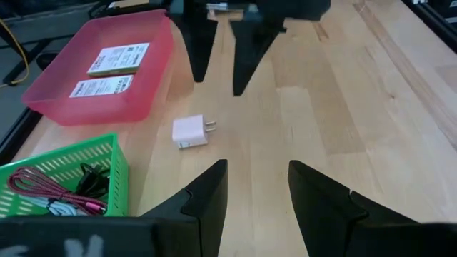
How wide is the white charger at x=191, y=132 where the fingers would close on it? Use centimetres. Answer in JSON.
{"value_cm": 4.3}

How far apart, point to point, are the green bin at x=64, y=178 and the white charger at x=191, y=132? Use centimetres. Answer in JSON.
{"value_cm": 18.1}

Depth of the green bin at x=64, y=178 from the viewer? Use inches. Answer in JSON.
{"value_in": 12.1}

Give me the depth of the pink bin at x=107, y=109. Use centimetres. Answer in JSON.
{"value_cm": 35.0}

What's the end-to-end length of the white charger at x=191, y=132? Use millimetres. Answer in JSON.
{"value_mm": 65}

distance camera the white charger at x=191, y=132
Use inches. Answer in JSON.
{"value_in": 12.2}

